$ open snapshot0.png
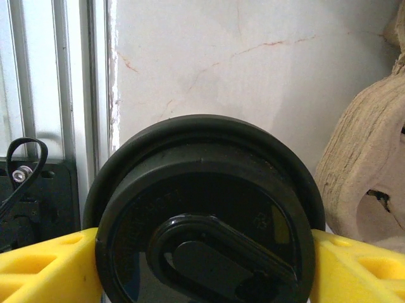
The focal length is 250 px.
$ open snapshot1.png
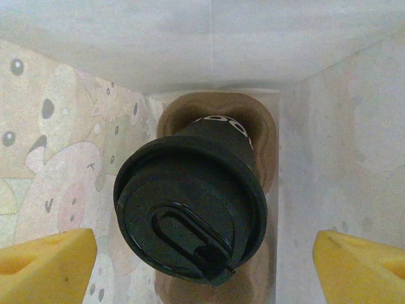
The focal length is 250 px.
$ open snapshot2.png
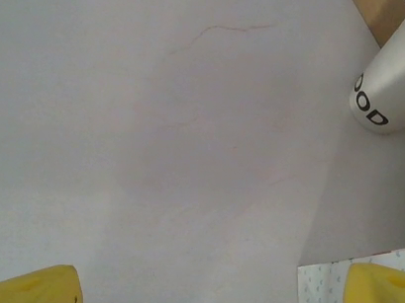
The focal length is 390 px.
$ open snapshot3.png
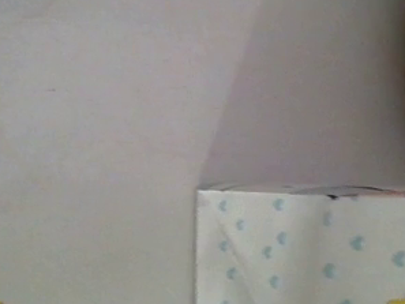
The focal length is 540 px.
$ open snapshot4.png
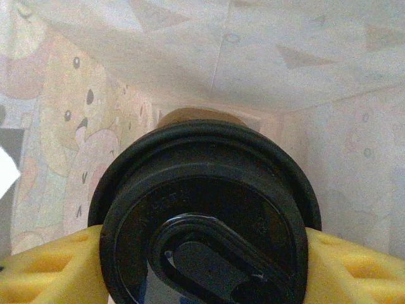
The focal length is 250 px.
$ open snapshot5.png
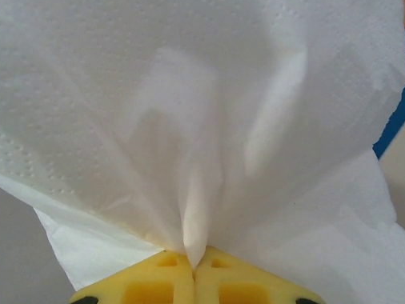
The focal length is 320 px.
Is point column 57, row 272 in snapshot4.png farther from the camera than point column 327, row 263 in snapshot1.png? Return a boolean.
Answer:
False
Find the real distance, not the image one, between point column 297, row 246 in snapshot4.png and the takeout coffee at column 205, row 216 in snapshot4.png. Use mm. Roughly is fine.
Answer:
29mm.
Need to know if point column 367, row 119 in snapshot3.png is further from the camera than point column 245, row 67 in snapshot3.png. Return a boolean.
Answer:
True
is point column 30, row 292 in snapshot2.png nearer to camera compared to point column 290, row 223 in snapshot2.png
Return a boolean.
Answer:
True
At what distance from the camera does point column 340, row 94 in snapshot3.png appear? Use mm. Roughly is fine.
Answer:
226mm.
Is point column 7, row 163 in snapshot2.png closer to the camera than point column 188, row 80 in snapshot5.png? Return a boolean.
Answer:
False
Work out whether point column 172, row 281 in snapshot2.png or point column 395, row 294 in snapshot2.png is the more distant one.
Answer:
Point column 172, row 281 in snapshot2.png.
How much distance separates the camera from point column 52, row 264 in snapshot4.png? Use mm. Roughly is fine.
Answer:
71mm.
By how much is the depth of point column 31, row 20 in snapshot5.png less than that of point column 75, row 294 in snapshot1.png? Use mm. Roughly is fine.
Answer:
22mm.
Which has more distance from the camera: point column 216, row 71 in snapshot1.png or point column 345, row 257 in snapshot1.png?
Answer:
Point column 216, row 71 in snapshot1.png.
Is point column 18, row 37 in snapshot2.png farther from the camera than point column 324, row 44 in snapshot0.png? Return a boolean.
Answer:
True
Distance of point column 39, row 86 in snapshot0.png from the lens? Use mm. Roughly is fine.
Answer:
179mm.
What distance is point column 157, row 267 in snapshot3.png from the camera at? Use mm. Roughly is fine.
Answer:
166mm.
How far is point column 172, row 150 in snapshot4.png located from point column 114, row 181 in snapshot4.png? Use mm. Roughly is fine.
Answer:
24mm.
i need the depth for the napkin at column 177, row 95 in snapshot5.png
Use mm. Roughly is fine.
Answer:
75mm.
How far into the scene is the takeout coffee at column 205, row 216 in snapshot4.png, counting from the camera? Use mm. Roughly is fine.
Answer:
76mm.
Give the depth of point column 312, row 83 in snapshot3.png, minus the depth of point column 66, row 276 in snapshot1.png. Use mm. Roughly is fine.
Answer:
140mm.
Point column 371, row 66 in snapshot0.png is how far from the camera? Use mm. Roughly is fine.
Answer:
181mm.
